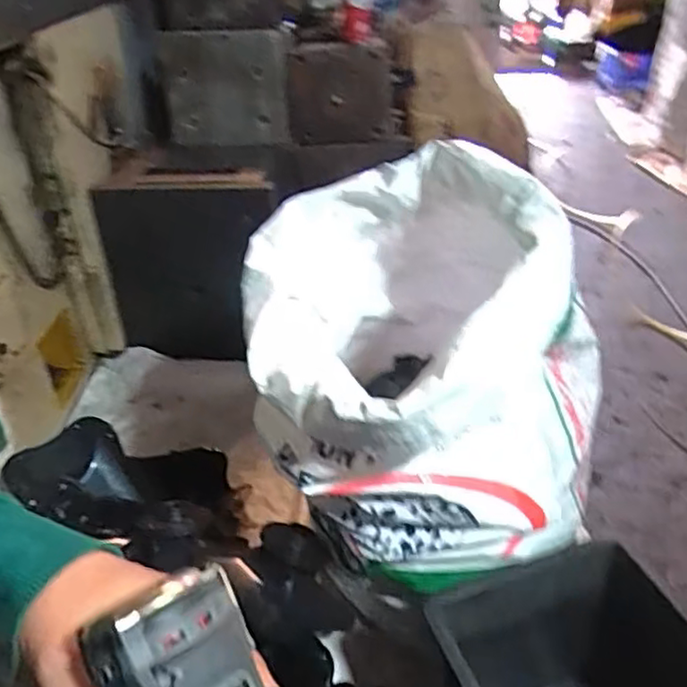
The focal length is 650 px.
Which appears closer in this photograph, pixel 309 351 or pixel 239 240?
pixel 309 351

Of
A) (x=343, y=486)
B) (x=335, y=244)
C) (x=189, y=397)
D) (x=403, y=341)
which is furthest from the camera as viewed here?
(x=189, y=397)

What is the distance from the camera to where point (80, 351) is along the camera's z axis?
1.426m

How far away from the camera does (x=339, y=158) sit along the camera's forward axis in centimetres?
162.0

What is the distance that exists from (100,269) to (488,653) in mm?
1051

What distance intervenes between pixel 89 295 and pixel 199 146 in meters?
0.436

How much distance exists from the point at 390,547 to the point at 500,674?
27.5 centimetres

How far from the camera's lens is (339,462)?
636mm

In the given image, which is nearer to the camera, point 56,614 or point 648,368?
point 56,614

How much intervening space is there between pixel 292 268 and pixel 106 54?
1.080m

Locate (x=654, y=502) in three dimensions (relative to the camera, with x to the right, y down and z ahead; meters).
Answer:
(0.539, 0.275, 1.105)

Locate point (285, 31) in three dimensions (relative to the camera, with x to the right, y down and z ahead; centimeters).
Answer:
(-14.1, -76.9, 164.9)

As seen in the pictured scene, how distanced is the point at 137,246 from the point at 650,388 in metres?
1.120

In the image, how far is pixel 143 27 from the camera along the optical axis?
156.4 centimetres

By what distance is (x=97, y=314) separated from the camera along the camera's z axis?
1.407m

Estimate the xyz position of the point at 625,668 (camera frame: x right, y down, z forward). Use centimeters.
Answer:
(34.7, 40.0, 77.7)

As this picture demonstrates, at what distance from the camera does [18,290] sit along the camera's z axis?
1.162 meters

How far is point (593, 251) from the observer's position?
6.524ft

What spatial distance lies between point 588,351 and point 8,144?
103.2 cm

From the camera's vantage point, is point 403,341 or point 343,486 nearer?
point 343,486

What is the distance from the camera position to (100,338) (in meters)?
1.429

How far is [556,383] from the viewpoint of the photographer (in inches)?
28.30

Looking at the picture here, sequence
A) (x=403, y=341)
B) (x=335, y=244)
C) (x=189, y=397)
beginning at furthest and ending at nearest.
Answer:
(x=189, y=397) > (x=403, y=341) > (x=335, y=244)
